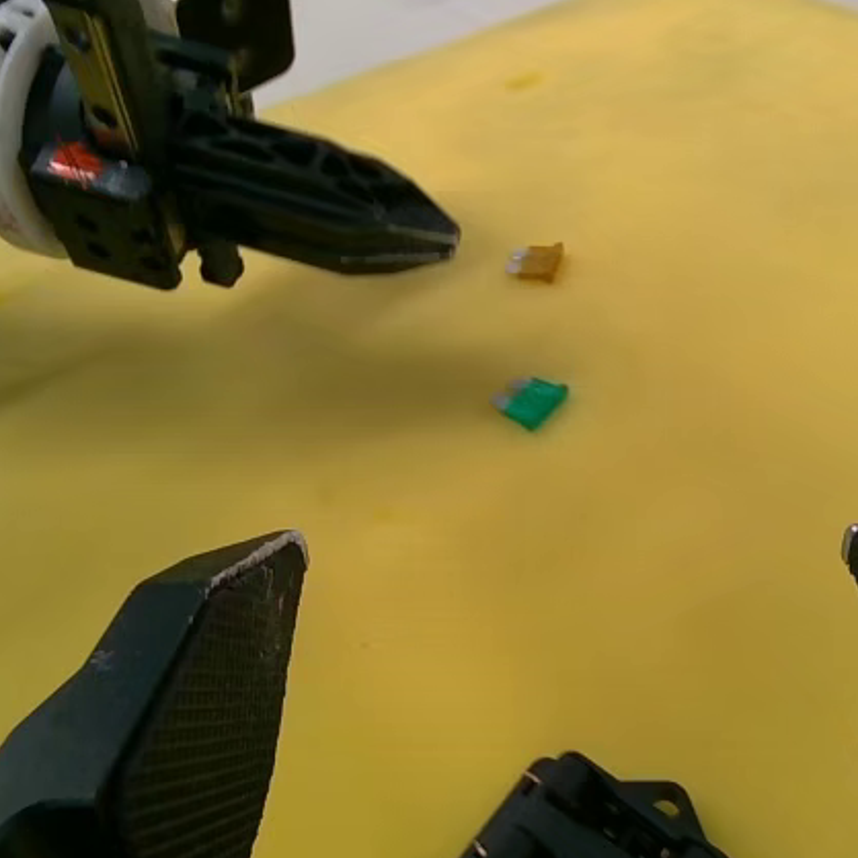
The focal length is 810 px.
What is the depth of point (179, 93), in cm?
21.4
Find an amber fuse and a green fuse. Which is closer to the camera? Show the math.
Amber fuse: pixel (540, 261), depth ≈ 28.8 cm
Green fuse: pixel (532, 403), depth ≈ 24.2 cm
Compare the depths: 24.2 < 28.8
Closer to the camera: green fuse
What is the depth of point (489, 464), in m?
0.23
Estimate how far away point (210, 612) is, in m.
0.07
